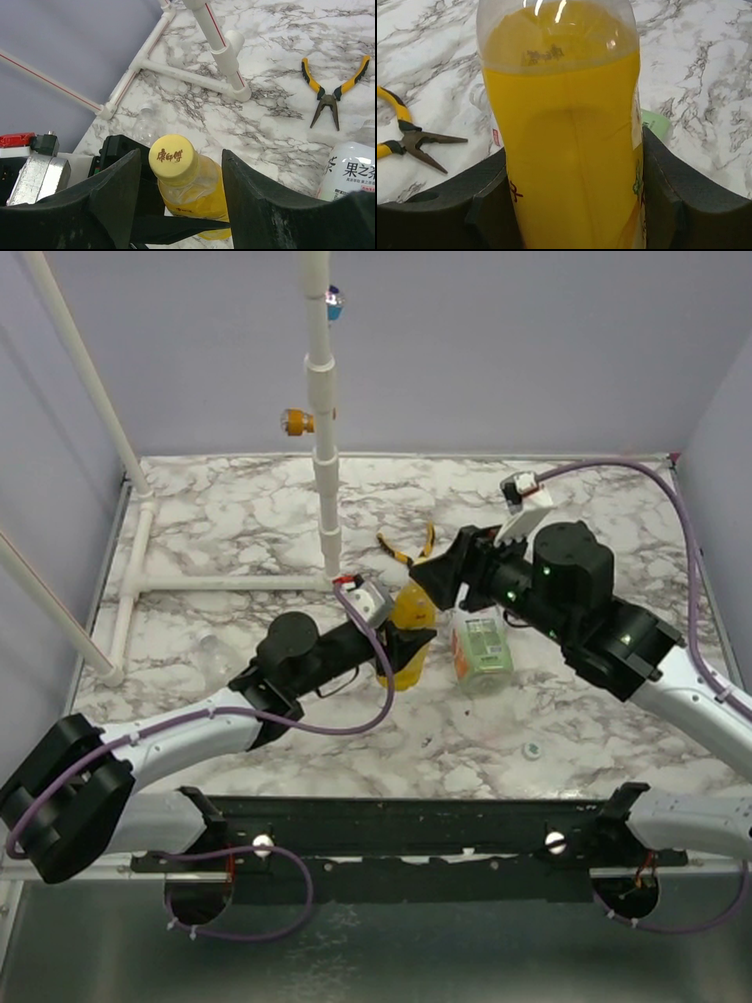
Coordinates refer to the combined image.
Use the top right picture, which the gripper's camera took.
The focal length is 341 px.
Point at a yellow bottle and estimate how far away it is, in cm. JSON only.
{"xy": [571, 165], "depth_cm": 7.9}
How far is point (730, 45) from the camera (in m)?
0.534
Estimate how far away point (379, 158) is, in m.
0.367
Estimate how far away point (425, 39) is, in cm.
50.4
